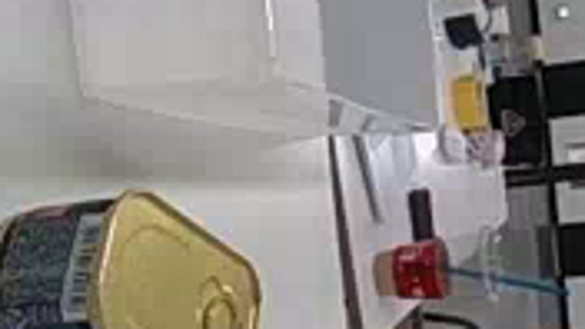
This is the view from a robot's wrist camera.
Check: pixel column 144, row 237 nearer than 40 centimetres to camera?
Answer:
Yes
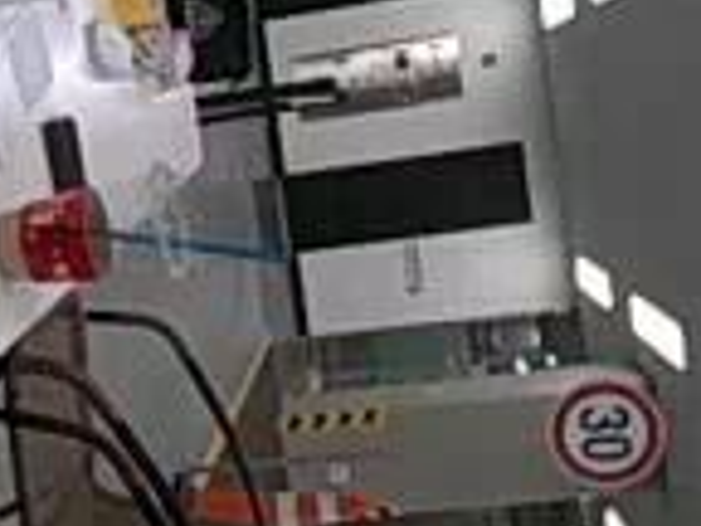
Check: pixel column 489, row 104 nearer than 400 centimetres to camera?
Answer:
No
